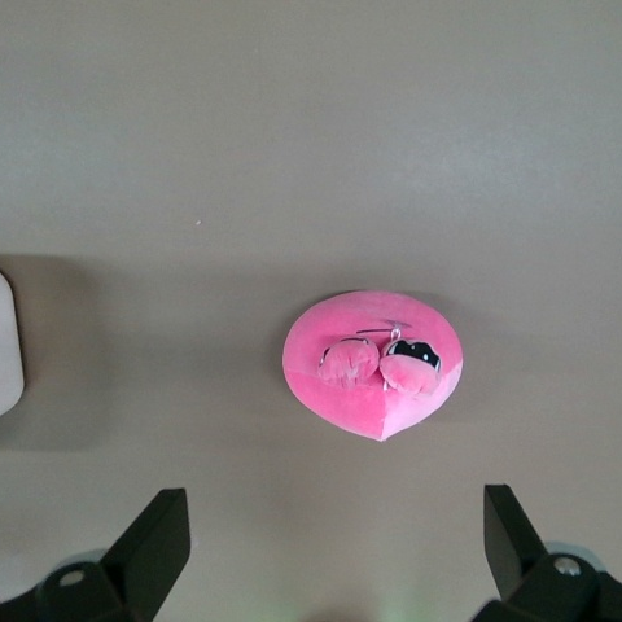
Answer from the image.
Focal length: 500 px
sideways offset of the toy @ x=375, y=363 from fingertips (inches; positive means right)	0.7
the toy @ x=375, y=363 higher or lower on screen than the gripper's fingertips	higher
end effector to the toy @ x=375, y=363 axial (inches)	10.9
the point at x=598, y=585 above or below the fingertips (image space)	below
